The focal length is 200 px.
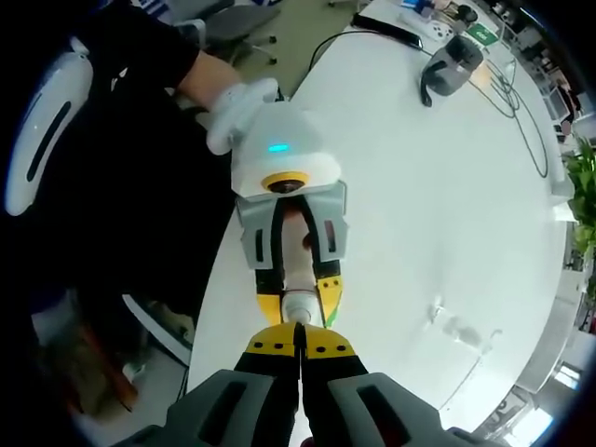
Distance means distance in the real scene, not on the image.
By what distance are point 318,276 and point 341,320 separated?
11.9cm

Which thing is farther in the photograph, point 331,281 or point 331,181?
point 331,281

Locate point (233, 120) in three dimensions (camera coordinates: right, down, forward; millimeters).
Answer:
(-41, -61, 93)

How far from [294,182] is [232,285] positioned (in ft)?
0.597

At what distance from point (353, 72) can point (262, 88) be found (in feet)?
0.798

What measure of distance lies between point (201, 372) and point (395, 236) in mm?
369

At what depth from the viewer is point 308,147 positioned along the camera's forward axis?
9.2 centimetres

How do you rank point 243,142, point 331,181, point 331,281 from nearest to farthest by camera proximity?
point 243,142, point 331,181, point 331,281

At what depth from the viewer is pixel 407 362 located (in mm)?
238

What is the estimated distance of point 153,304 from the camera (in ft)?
0.857

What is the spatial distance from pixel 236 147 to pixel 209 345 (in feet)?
0.907

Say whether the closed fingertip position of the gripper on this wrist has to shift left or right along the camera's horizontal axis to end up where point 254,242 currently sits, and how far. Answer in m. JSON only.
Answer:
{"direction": "left", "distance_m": 0.053}

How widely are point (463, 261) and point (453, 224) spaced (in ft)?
0.212

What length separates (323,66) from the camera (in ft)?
0.777

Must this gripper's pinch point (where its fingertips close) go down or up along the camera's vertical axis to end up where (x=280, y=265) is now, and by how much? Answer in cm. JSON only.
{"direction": "up", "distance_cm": 2.5}

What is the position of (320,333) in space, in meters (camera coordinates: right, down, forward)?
(0.007, 0.054, 0.092)

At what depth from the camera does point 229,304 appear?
23.3 centimetres

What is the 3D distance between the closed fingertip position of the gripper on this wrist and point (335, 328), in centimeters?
13.4

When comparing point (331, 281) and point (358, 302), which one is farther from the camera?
point (358, 302)

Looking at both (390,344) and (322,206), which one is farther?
(390,344)

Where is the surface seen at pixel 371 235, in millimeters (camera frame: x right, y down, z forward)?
(80, 7, 237)

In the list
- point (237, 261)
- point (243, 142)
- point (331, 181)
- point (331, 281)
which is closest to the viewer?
point (243, 142)

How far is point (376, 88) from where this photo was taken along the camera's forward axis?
239 millimetres

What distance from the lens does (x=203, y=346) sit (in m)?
0.232

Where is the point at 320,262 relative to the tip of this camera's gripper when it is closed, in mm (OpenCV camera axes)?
(0, -29, 30)

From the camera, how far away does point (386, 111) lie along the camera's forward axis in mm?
239

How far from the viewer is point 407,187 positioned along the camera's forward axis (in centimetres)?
23.9
